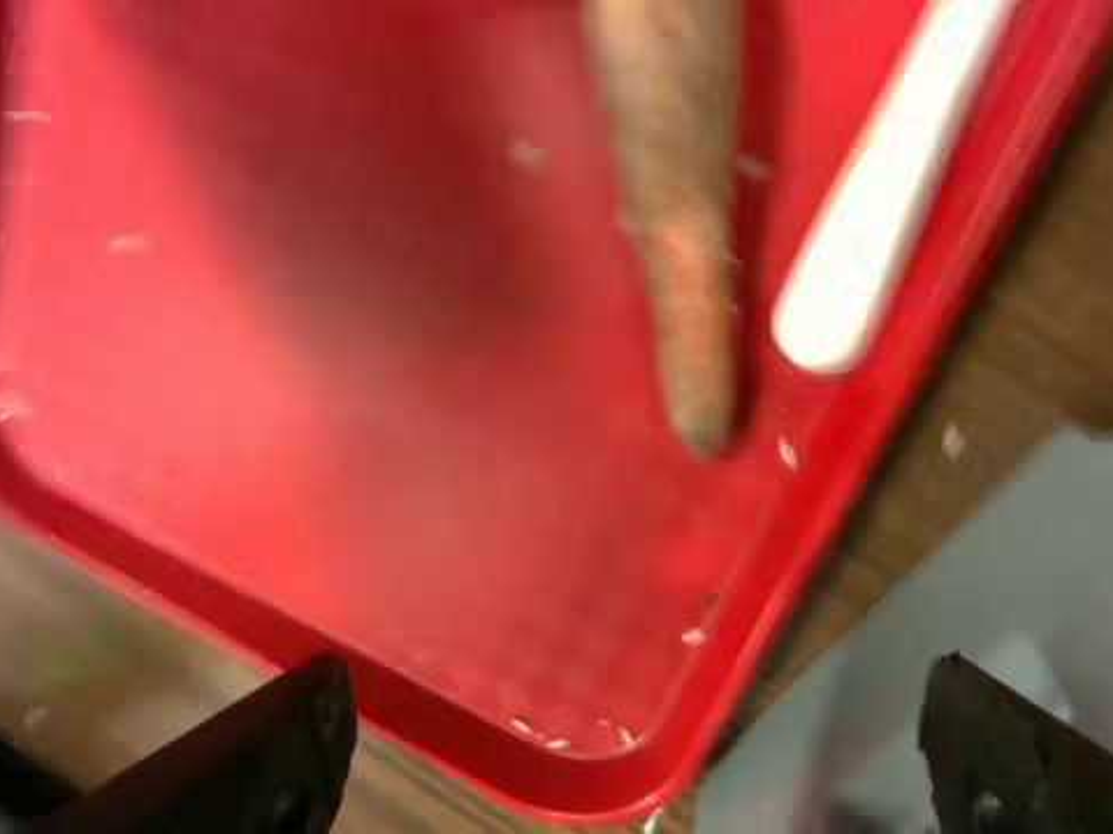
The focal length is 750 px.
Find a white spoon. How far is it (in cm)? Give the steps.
Position in the image: (889, 186)
Endpoints: (850, 159), (930, 195)
Apparent size = sqrt((930 - 850)^2 + (195 - 159)^2) = 88 px
Actual size: about 2.0 cm
Distance from the camera = focal length * actual size / apparent size = 750 * 2.0 / 88 = 17.0 cm
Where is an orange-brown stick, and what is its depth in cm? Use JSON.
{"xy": [680, 211], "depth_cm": 17.9}
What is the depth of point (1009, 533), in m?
0.19
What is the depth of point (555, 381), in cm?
22.1
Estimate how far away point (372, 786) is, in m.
0.28
